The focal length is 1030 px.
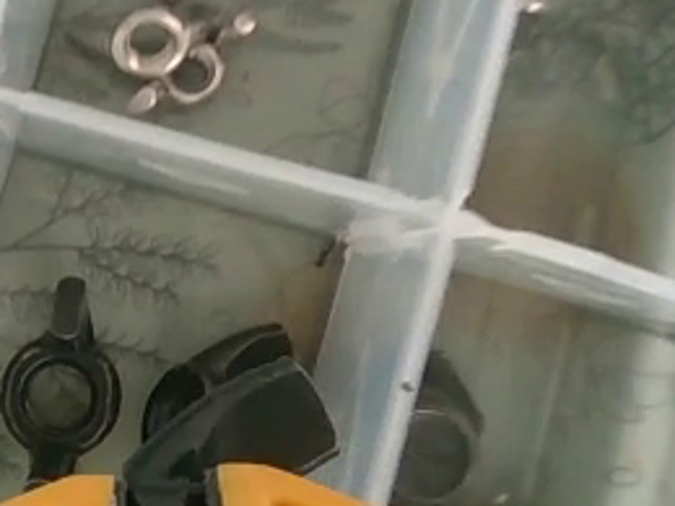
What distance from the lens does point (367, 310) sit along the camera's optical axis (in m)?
0.16

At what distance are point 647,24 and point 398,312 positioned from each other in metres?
0.10

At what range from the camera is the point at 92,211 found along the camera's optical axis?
182 millimetres

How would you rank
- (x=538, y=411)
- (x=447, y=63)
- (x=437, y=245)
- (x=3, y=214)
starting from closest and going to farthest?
(x=437, y=245) < (x=447, y=63) < (x=3, y=214) < (x=538, y=411)

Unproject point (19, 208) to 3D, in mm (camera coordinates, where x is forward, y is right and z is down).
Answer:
(180, -57, -8)

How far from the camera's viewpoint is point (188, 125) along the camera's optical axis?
18.6 cm

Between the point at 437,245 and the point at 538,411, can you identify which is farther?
the point at 538,411

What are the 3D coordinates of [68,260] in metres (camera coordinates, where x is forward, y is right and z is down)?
(0.181, -0.048, 0.002)

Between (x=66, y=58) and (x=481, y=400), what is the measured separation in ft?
0.32

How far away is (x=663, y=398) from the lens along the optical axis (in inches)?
8.13

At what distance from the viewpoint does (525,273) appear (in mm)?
172

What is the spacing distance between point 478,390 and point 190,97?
0.07m

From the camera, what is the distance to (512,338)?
19.8 centimetres

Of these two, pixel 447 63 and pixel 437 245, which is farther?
pixel 447 63

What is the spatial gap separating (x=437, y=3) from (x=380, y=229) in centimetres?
4.7

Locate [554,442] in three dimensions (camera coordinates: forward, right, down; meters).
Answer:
(0.200, 0.038, 0.034)

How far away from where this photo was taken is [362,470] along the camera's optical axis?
141 mm

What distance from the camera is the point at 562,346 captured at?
0.20 m

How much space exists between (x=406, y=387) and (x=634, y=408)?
0.08 metres

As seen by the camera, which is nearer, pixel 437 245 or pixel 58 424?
pixel 437 245

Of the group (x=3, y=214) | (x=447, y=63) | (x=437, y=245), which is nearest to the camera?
(x=437, y=245)

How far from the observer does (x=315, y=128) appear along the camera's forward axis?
0.19 meters

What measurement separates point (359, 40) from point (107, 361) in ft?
0.25
